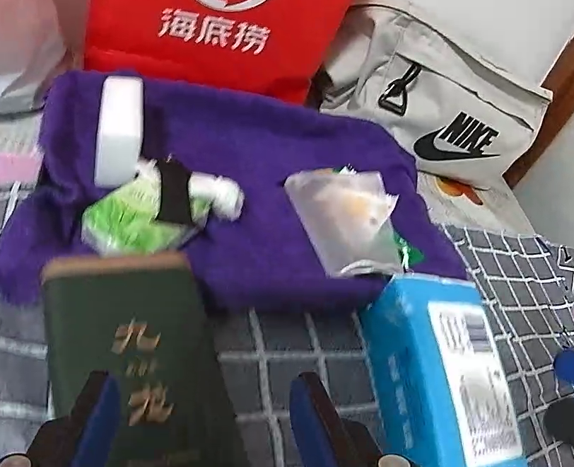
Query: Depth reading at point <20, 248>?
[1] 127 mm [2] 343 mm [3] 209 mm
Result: [3] 209 mm
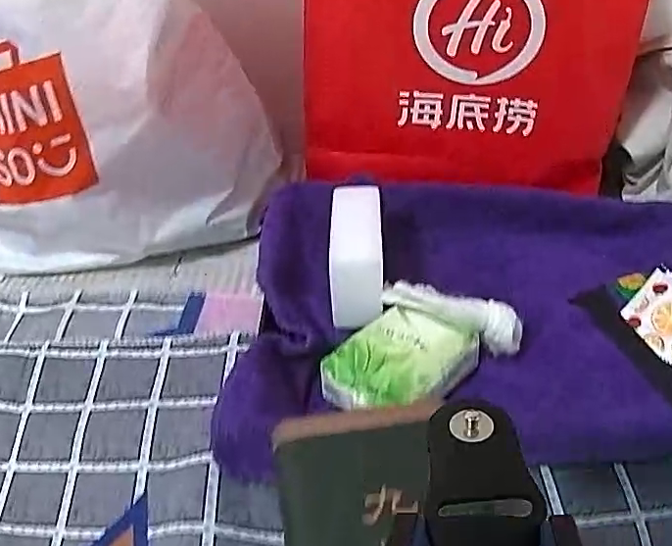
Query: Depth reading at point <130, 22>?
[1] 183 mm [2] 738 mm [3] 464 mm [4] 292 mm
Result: [4] 292 mm
